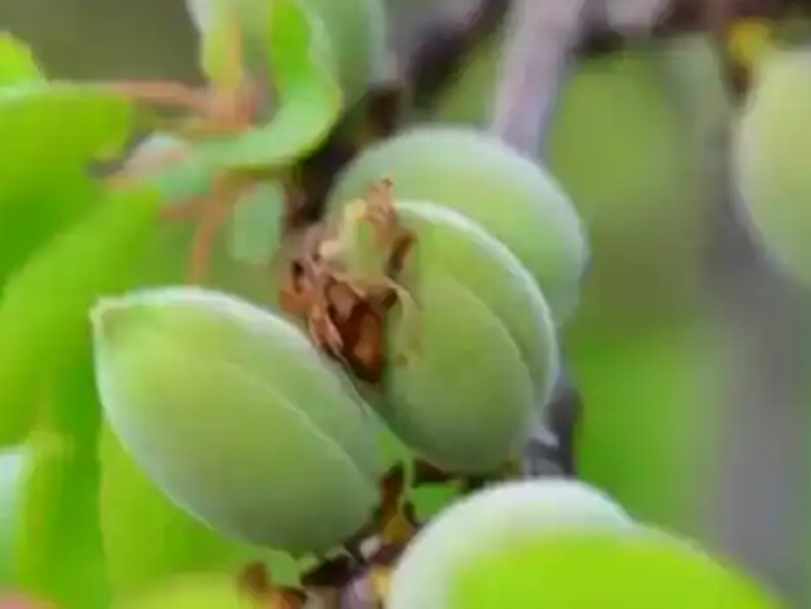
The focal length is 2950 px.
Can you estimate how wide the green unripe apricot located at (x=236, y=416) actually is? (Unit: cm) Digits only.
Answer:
1.5
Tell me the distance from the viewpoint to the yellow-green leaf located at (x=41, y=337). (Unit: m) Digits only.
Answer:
0.223
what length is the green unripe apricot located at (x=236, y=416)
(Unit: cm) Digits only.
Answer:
2.4
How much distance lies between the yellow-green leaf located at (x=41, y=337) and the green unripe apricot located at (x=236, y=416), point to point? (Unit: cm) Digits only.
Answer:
2.2
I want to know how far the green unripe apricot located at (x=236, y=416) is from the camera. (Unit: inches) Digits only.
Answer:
8.2
